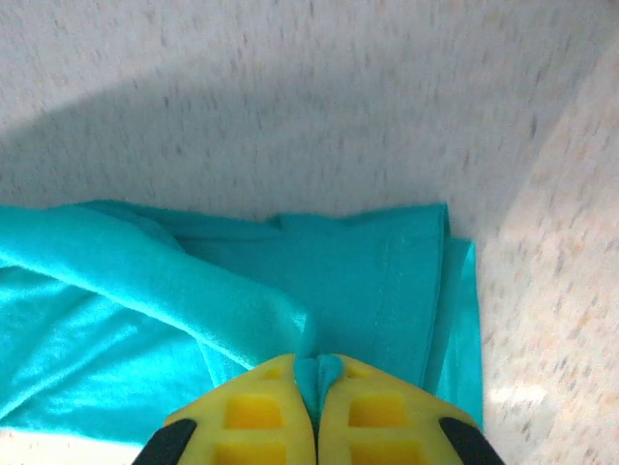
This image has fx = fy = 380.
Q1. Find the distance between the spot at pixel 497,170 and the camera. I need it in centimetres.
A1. approximately 18.1 centimetres

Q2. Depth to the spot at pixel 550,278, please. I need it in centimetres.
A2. approximately 17.6 centimetres

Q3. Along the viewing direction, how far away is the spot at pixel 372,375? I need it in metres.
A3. approximately 0.079 metres

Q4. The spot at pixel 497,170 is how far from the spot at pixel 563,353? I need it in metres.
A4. approximately 0.091 metres

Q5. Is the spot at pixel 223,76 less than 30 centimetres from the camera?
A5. yes

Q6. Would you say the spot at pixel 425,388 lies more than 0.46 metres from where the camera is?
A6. no

